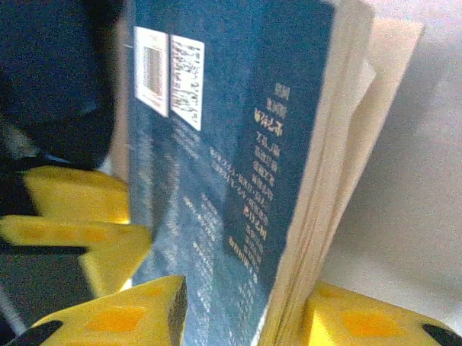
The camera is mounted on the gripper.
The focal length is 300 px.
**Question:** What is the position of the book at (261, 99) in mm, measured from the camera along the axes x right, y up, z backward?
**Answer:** (6, 19, -67)

